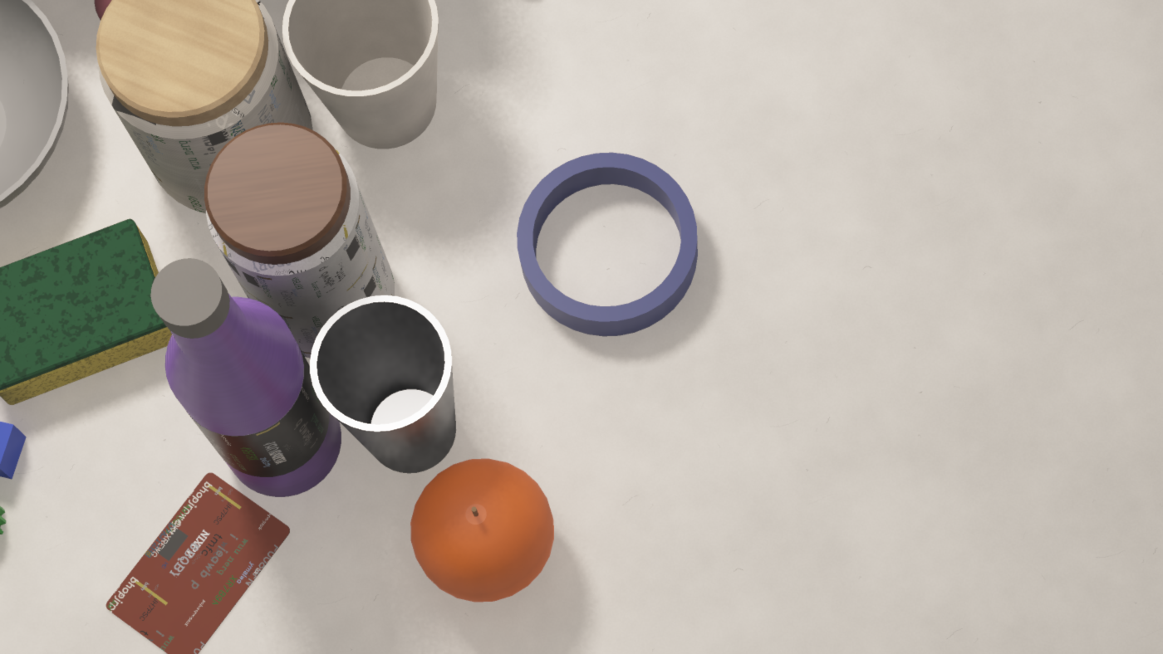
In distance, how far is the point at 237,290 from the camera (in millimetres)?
1232

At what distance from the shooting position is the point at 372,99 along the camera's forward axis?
1165mm

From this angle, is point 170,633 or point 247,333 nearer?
point 247,333

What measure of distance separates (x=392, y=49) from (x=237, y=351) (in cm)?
28.1

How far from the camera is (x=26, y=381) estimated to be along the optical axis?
47.10 inches

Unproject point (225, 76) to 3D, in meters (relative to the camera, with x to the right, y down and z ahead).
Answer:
(-0.170, -0.120, 1.129)

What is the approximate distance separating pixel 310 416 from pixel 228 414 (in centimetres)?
6.9

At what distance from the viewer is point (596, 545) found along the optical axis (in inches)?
46.39

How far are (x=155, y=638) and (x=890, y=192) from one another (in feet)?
1.442

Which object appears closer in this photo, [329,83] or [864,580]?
[864,580]

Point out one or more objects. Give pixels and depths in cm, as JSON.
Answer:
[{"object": "cup", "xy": [368, 61], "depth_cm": 126.5}, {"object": "jar", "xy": [294, 226], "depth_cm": 107.5}]

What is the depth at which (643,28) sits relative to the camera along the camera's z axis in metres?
1.266

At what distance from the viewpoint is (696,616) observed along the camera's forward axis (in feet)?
3.820

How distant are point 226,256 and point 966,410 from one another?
379 millimetres

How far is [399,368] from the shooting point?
117.9 cm

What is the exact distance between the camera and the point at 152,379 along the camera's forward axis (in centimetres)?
121.9

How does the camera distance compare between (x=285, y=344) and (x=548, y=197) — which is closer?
(x=285, y=344)

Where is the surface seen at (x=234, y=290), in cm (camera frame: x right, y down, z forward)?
(-18.1, -1.9, 123.2)
